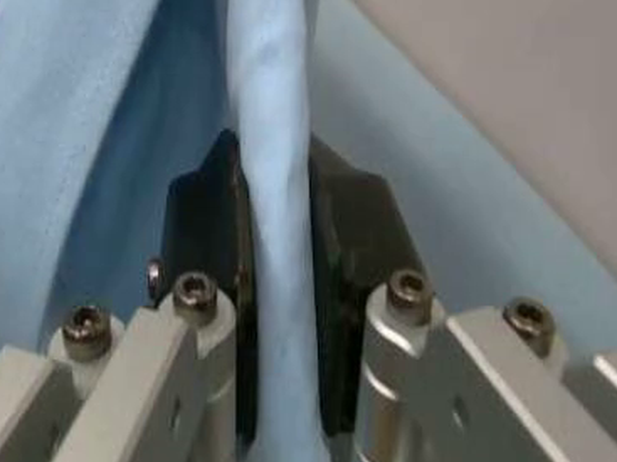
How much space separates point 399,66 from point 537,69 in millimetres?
176

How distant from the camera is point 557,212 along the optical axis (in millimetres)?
745

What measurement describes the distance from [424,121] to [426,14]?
0.358ft

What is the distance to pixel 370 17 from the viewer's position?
31.98 inches

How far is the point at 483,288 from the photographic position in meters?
0.730

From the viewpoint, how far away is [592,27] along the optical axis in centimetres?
65.0

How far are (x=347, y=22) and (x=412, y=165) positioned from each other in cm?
19.5

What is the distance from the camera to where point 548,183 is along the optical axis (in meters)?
0.737

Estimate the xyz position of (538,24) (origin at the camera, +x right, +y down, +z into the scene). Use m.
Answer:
(0.267, -0.184, 0.680)

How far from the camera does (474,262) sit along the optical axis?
0.744 meters

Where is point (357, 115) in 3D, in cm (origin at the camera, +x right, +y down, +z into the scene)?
(6.5, -12.3, 78.0)

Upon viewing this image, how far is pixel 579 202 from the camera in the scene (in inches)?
28.43

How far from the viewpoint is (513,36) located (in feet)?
2.302

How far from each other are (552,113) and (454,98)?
0.120 meters

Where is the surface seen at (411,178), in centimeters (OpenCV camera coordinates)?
(13.3, -5.4, 76.1)

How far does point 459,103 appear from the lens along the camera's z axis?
773 millimetres

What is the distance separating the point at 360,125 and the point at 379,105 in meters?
0.038

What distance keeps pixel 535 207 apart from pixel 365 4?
12.18 inches
